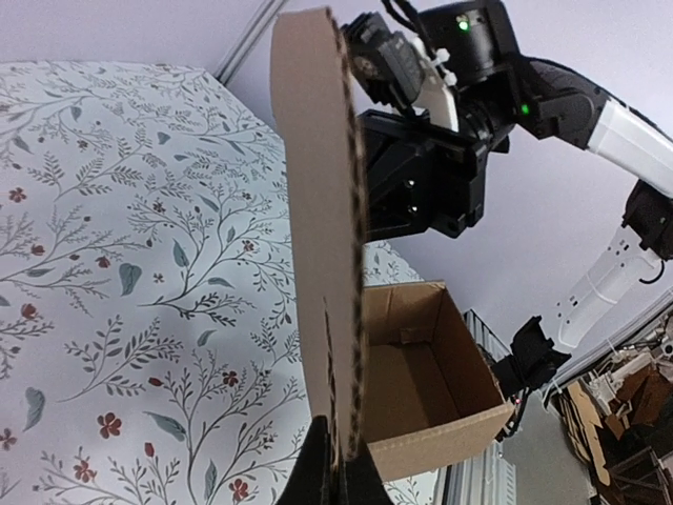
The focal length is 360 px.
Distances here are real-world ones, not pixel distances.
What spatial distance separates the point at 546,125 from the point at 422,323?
0.182 meters

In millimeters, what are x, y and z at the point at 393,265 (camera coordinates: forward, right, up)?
(604, 102, -32)

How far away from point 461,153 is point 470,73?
3.12 inches

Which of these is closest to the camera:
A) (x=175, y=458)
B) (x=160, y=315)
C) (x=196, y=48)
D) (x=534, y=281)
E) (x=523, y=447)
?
(x=175, y=458)

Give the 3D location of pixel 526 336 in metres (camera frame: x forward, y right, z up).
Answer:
(0.472, 0.288, -0.134)

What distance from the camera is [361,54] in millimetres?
171

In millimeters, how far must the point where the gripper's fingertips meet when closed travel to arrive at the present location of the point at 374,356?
159

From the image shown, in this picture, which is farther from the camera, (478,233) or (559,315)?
(478,233)

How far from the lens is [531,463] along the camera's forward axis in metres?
0.461

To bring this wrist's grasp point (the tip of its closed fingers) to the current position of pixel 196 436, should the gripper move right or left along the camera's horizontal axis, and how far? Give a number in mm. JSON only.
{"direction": "left", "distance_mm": 94}

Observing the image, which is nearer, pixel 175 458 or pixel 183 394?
pixel 175 458

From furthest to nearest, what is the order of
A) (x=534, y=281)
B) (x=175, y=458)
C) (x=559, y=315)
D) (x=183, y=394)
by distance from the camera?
(x=534, y=281), (x=559, y=315), (x=183, y=394), (x=175, y=458)

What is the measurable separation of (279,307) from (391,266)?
287mm

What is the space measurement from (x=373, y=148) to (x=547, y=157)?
513 millimetres

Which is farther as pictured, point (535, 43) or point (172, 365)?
point (535, 43)

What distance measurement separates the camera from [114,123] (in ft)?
1.168

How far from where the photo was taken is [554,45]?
1.596 feet

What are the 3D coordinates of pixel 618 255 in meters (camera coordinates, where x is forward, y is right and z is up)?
(0.365, 0.371, -0.011)

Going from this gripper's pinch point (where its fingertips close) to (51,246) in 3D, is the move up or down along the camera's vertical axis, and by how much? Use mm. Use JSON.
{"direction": "up", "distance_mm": 53}

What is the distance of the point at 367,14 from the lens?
162 mm

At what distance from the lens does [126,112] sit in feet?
1.265

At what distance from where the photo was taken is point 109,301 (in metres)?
0.230

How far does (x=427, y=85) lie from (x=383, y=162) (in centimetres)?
5.9

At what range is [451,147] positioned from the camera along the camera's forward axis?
0.663ft

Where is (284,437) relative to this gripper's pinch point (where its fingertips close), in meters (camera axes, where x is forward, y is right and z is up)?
(0.162, -0.039, -0.098)

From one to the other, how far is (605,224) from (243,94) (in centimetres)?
79.5

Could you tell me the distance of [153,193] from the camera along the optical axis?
0.334 metres
